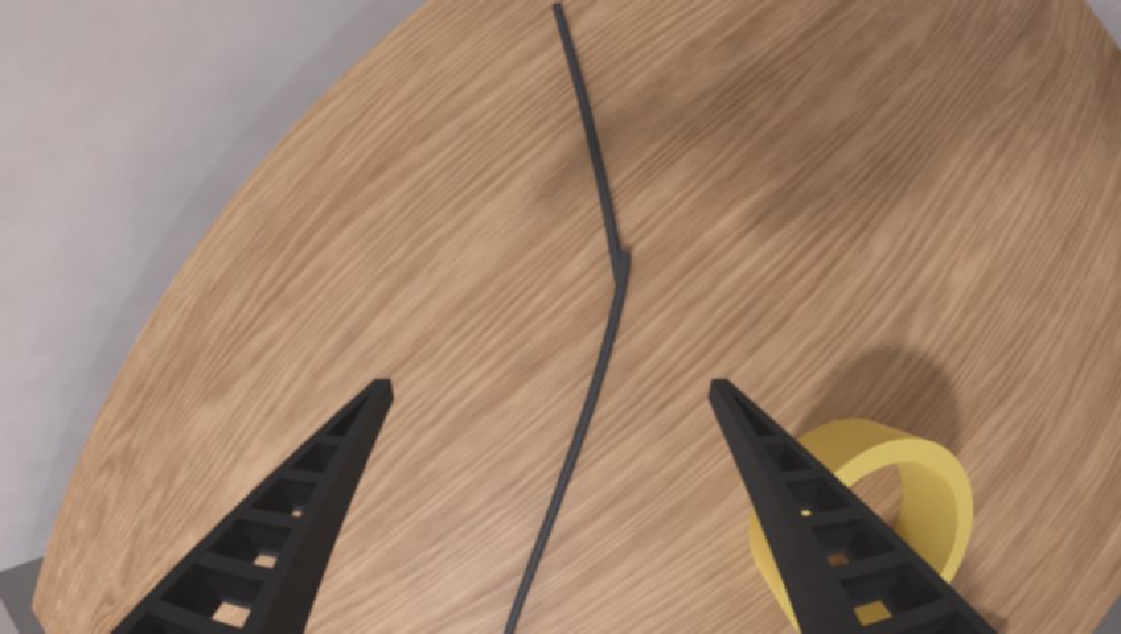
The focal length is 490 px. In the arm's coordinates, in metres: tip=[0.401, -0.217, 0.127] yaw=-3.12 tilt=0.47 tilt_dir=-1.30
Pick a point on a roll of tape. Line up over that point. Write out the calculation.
Roll of tape: at (923, 503)
Going straight down, the gripper lands at: (575, 366)
Error right in the image ≈ 0.165 m
Error up in the image ≈ -0.066 m
Image right, in the arm's axes = (cos(yaw), sin(yaw)) = (cos(-3.12), sin(-3.12)) = (-1.000, -0.022)
Image up, in the arm's axes = (-sin(yaw), cos(yaw)) = (0.022, -1.000)
Move = error right × image right + error up × image up = 0.165 × (-1.000, -0.022) + (-0.066) × (0.022, -1.000) = (-0.166, 0.062) m
New position = tip + move = (0.401, -0.217) + (-0.166, 0.062) = (0.235, -0.155) m
Length of the move = √((-0.166)² + 0.062²) = 0.177 m
Lined up to begin with (within 0.02 m)? 0.177 ≥ 0.02, so no
